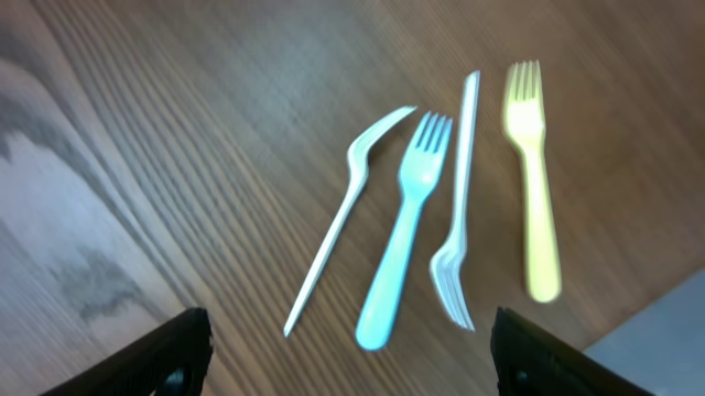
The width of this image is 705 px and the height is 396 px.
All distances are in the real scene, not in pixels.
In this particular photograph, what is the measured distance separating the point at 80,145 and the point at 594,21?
0.36 meters

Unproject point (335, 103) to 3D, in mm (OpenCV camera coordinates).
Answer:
(-12, -63, 238)

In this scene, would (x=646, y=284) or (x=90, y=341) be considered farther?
(x=646, y=284)

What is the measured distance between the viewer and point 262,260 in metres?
0.24

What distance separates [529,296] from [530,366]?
195 millimetres

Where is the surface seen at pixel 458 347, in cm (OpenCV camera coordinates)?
(7.3, 10.2, 24.5)

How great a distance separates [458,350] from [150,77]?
27.6 centimetres

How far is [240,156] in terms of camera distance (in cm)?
23.6

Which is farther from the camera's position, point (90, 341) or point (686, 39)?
point (686, 39)

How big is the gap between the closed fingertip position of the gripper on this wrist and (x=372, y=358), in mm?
165

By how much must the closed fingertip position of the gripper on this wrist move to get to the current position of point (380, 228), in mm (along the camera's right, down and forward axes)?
(19, -14, 146)

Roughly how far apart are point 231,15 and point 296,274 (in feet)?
0.58

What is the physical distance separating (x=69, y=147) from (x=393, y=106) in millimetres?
213

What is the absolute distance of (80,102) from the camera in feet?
0.75

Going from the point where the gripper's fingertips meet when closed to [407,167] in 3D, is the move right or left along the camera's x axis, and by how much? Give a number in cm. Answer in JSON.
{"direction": "right", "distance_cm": 3.7}

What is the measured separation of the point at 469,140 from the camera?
0.24 meters

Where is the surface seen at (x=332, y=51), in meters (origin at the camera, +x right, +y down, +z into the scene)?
(-0.014, -0.099, 0.238)

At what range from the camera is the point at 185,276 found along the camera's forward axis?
23.5 cm

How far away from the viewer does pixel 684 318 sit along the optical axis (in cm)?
25.5

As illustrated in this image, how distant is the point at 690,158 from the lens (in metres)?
0.25

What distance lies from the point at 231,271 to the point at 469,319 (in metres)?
0.17

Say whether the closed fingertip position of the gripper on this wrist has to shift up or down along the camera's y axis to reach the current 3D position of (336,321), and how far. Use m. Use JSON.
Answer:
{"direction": "down", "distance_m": 0.049}

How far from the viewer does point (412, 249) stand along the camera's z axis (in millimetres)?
242

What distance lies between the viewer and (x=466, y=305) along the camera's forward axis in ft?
0.81
